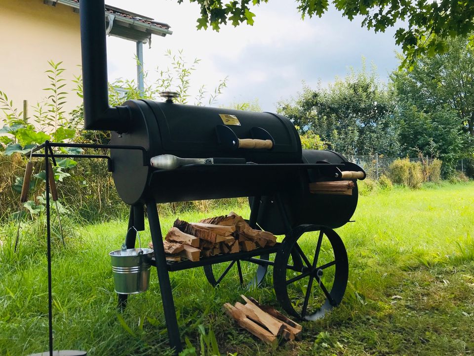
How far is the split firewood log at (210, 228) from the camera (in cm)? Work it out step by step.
Opposite edges: (191, 224), (234, 228)
Actual size ≈ 28.0 cm
Apparent size = √((234 − 191)² + (228 − 224)²) = 43 px
Focal length ≈ 380 px
Depth = focal length × actual size / apparent size = 380 × 28.0 / 43 = 247.4 cm
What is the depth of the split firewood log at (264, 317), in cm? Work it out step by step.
Opposite edges: (241, 295), (281, 329)
Actual size ≈ 32.5 cm
Apparent size = √((281 − 241)² + (329 − 295)²) = 52 px
Depth = focal length × actual size / apparent size = 380 × 32.5 / 52 = 237.5 cm
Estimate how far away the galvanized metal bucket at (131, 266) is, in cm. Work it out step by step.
Opposite edges: (125, 243), (125, 294)
Actual size ≈ 29.3 cm
Apparent size = 294 − 243 = 51 px
Depth = focal length × actual size / apparent size = 380 × 29.3 / 51 = 218.3 cm
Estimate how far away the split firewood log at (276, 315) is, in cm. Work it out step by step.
Opposite edges: (247, 298), (301, 332)
Actual size ≈ 40.1 cm
Apparent size = √((301 − 247)² + (332 − 298)²) = 64 px
Depth = focal length × actual size / apparent size = 380 × 40.1 / 64 = 238.1 cm
